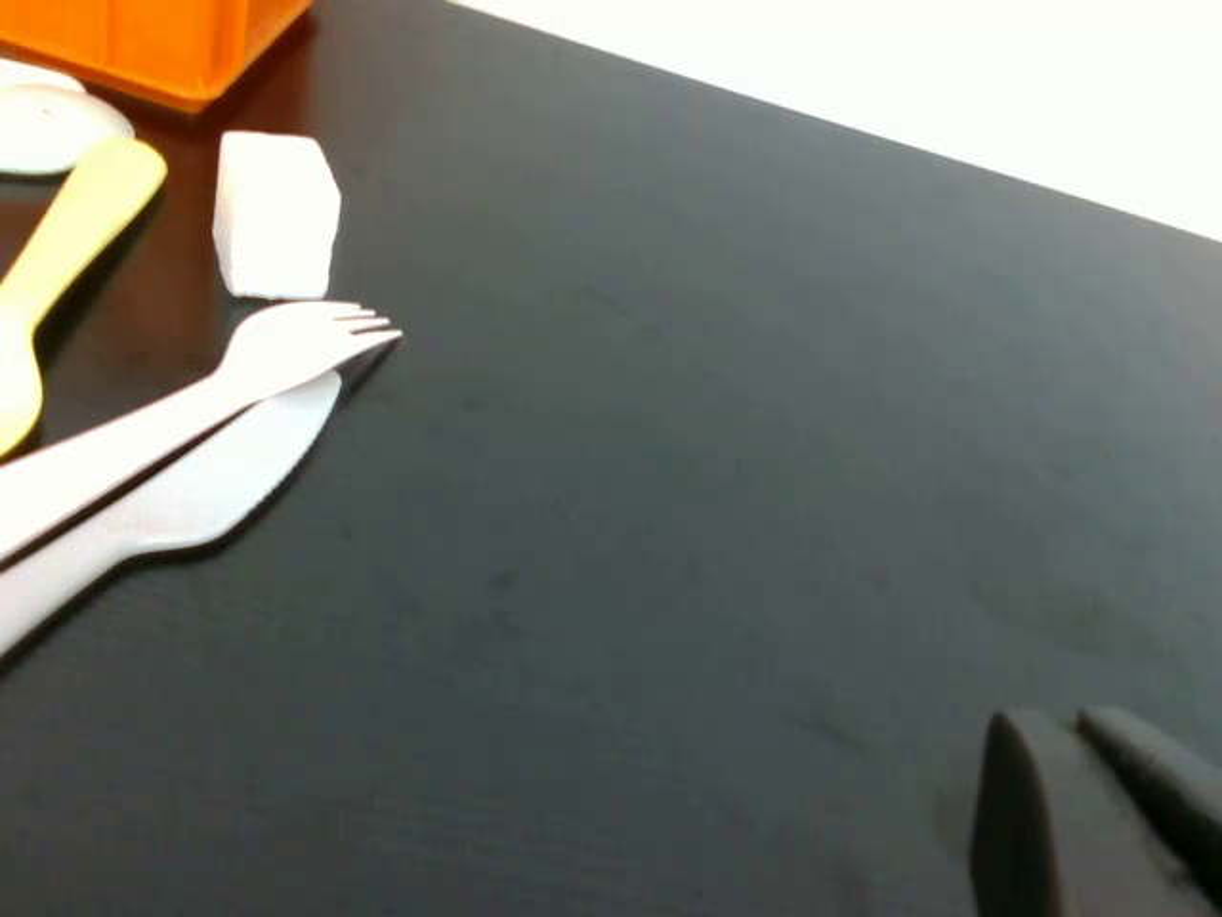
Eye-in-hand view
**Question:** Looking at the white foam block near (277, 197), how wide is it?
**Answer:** 36 mm

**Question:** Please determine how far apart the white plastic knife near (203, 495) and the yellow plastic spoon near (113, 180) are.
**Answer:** 125 mm

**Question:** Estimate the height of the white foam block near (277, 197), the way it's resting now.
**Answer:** 34 mm

